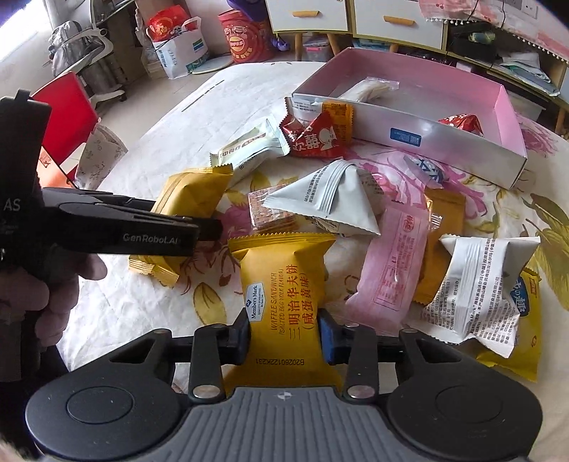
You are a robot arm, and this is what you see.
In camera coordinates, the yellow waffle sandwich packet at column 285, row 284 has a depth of 12.9 centimeters.
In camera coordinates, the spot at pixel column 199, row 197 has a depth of 21.3 centimeters.
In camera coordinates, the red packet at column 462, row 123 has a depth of 19.9 centimeters.
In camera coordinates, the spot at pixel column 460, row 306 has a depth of 12.6 centimeters.
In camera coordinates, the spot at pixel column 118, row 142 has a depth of 43.5 centimeters.
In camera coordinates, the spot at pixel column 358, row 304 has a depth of 14.6 centimeters.
